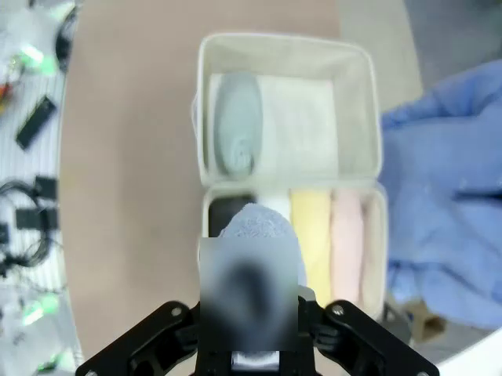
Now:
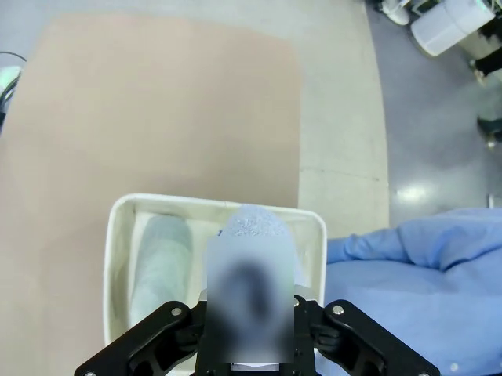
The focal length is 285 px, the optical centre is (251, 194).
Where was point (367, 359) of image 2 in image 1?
on the gripper
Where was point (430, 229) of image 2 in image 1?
[459, 85]
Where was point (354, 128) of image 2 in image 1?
[384, 45]
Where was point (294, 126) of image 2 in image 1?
[331, 11]
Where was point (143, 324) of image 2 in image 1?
on the gripper
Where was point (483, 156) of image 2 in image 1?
out of view
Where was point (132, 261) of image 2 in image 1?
[210, 118]
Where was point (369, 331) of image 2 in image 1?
on the gripper
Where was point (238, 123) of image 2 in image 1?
[285, 9]
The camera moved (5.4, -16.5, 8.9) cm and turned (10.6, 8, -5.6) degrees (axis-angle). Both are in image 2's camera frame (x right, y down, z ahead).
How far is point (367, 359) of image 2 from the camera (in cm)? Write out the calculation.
Same point in image 1: it moves with the camera, so can't triangulate
Depth ~ 8.0 cm
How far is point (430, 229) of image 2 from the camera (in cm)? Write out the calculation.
Same point in image 1: (459, 85)
Lens distortion: too large to triangulate
Depth ~ 46.7 cm
